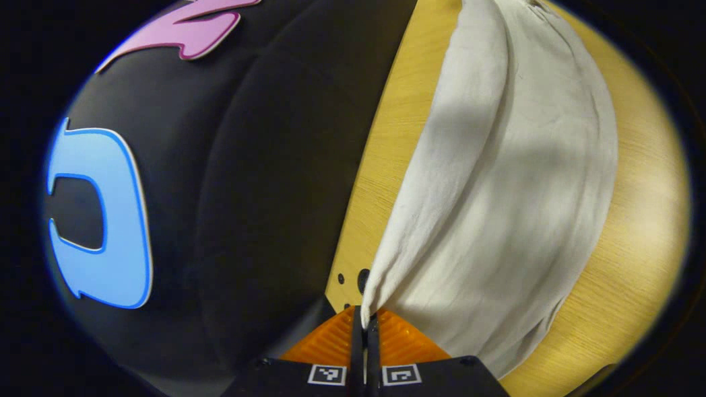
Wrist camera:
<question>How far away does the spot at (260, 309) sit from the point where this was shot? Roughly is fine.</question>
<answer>Its depth is about 35 centimeters.</answer>
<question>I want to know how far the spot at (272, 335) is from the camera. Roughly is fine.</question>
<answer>Around 38 centimeters.</answer>
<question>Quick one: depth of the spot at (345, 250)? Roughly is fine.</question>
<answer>Its depth is about 42 centimeters.</answer>
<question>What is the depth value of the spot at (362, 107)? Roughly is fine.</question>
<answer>The camera is 36 centimeters from the spot at (362, 107).</answer>
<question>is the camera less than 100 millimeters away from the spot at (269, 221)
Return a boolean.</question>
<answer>False</answer>
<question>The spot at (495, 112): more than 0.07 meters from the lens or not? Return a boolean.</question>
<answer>True</answer>
